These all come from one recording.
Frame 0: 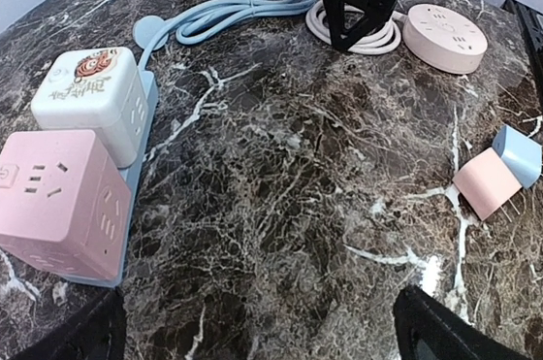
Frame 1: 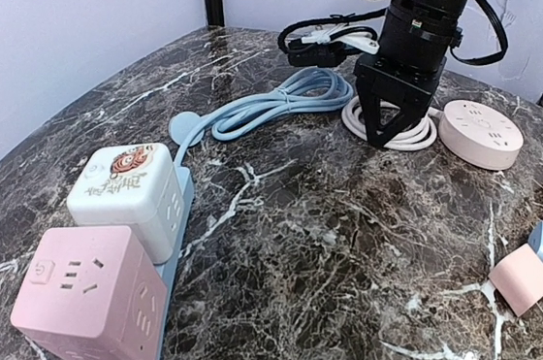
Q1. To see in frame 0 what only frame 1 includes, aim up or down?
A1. Up

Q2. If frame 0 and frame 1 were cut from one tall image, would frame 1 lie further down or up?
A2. Up

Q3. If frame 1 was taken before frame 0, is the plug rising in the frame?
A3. Yes

